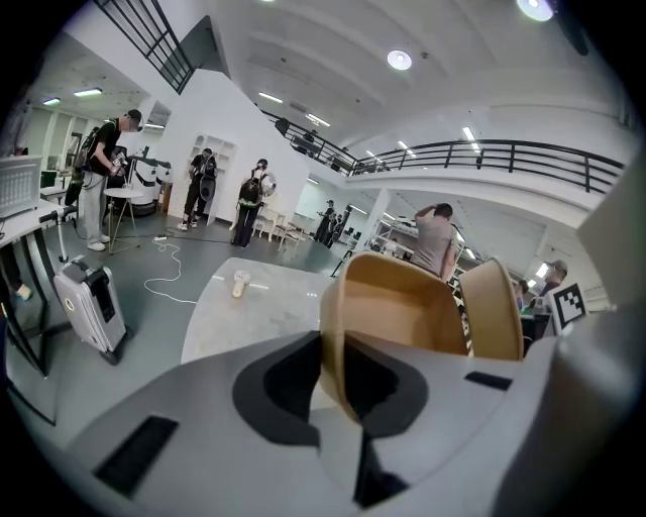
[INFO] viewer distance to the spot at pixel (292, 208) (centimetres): 371
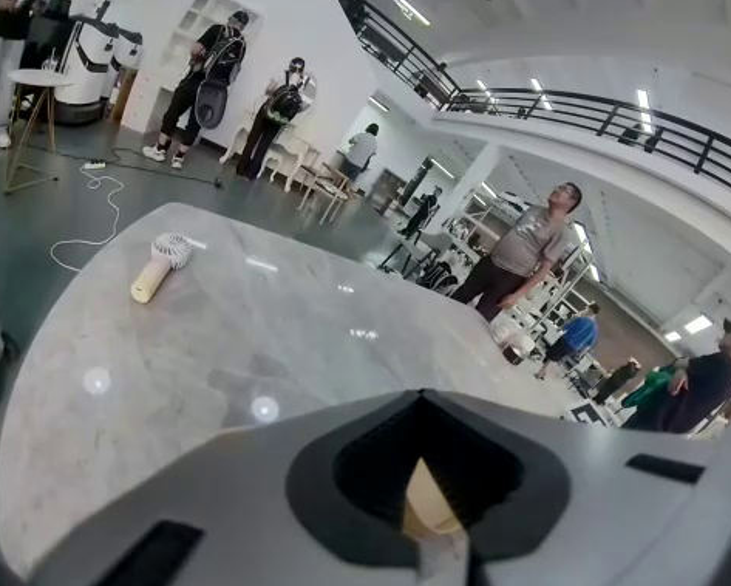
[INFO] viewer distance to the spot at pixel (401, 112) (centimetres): 415
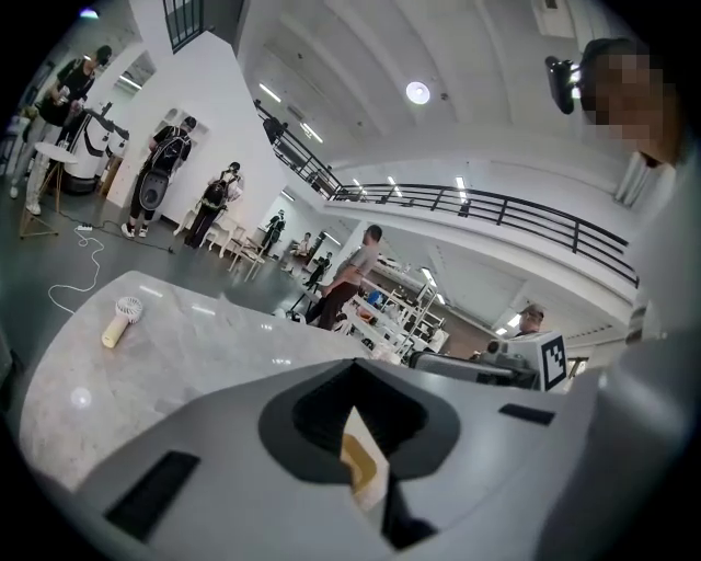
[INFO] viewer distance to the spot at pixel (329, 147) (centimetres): 550
